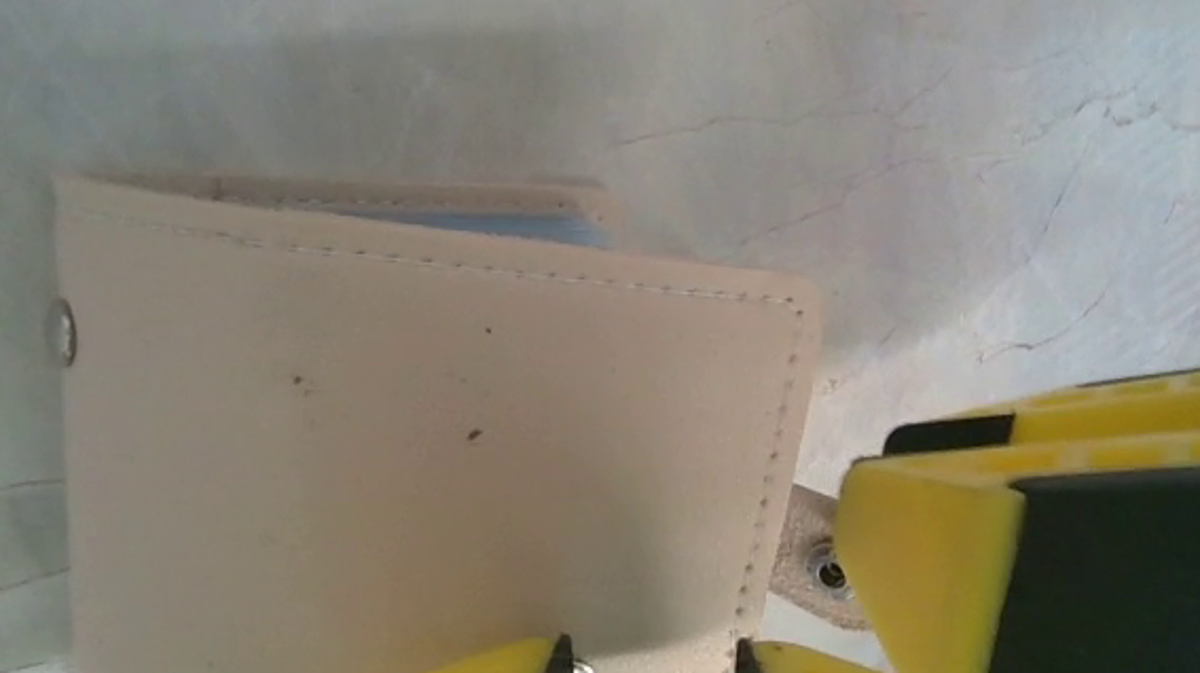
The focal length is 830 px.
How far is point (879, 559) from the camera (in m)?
0.113
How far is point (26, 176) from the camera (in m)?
0.084
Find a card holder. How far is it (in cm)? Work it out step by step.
Pixel: (375, 449)
Edge pixels: (70, 517), (777, 535)
Size in the image = √((777 - 70)² + (535 - 517)²) = 707 px
Real size ≈ 8.0 cm
Distance from the camera = focal length · real size / size in the image = 830 · 8.0 / 707 = 9.4 cm
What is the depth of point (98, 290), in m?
0.085
